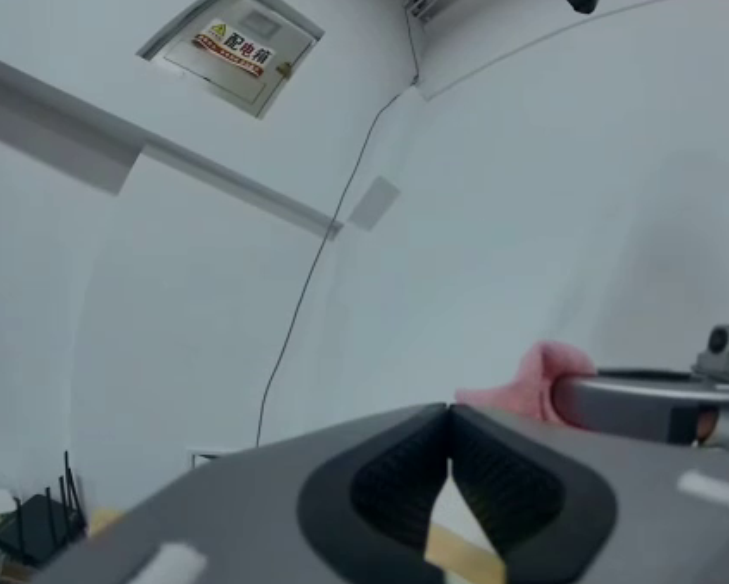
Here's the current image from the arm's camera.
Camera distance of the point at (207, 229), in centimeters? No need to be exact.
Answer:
72
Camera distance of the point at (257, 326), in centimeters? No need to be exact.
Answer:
79
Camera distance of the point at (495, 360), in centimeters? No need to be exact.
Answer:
44
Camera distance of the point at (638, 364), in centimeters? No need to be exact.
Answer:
24
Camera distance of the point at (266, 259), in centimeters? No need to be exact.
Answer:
81
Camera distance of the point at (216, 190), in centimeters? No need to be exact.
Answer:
72
